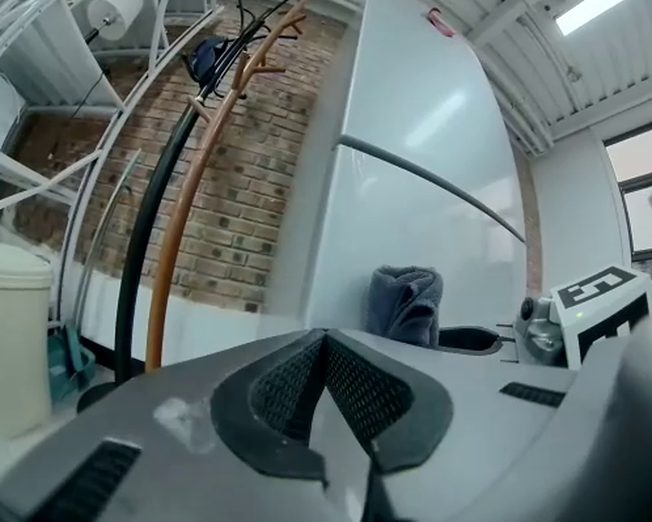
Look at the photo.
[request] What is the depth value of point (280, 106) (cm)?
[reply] 76.9 cm
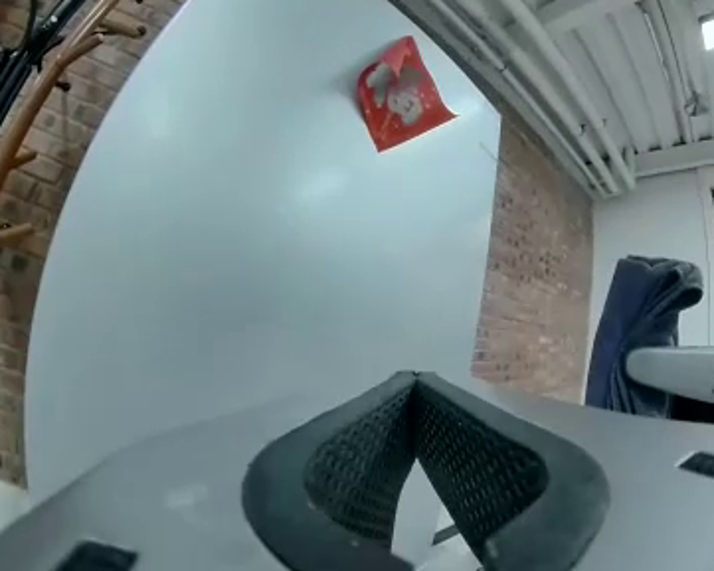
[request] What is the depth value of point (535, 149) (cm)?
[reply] 169.9 cm
